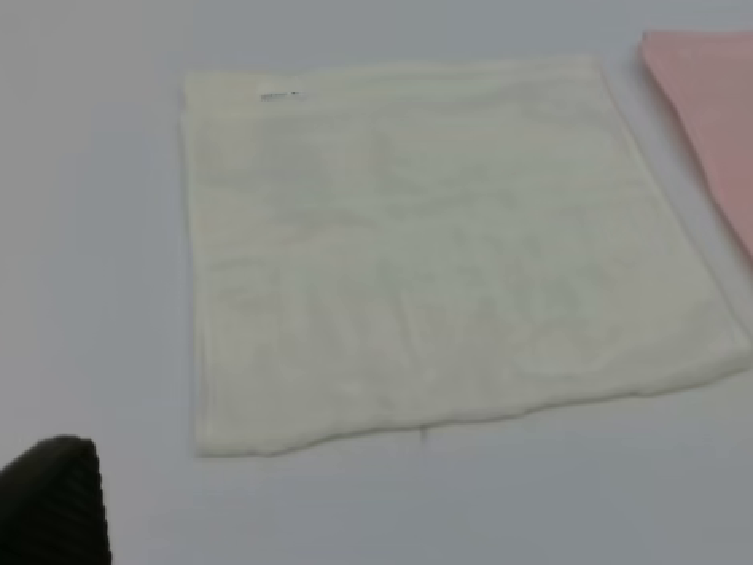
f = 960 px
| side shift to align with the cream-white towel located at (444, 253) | right by 1.9 centimetres |
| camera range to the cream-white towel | 48.5 centimetres |
